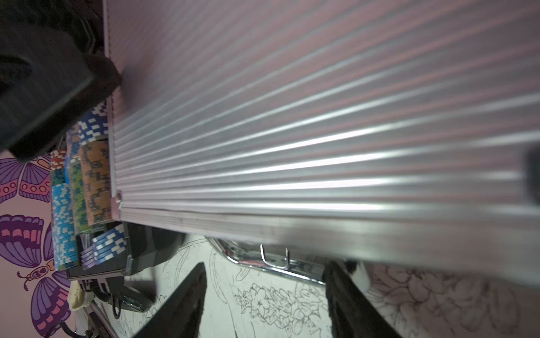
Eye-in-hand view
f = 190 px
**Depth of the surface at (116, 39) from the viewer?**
13.2 centimeters

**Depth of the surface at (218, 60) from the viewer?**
7.2 centimeters

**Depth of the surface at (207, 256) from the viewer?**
17.6 centimeters

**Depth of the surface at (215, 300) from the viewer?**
17.1 centimeters

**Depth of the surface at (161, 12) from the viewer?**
9.6 centimeters

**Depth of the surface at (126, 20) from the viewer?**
12.1 centimeters

